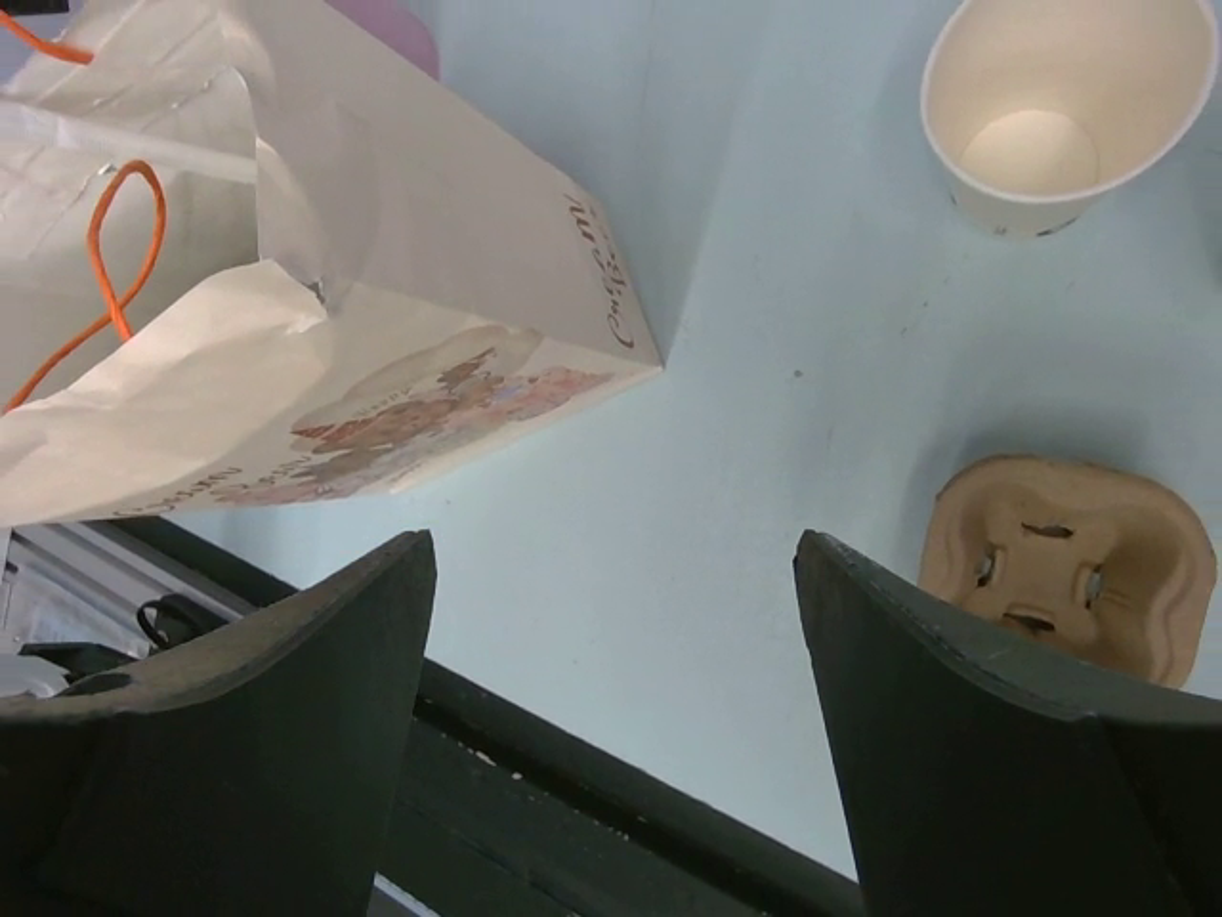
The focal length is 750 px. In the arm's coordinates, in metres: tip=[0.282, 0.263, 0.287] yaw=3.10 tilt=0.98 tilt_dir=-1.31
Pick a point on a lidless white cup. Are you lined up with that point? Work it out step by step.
Lidless white cup: pixel (1054, 100)
Spot straight below the gripper: (827, 509)
Offset right in the image ≈ 0.108 m
Offset up in the image ≈ 0.187 m
Image right, in the arm's axes = (cos(yaw), sin(yaw)) = (cos(3.10), sin(3.10)) = (-0.999, 0.042)
Image up, in the arm's axes = (-sin(yaw), cos(yaw)) = (-0.042, -0.999)
Move = offset right × image right + offset up × image up = 0.108 × (-0.999, 0.042) + 0.187 × (-0.042, -0.999) = (-0.116, -0.182) m
Goal = tip + move = (0.282, 0.263) + (-0.116, -0.182) = (0.166, 0.081) m
Length of the move = √((-0.116)² + (-0.182)²) = 0.216 m
Lined up (within 0.02 m)? 0.216 ≥ 0.02, so no
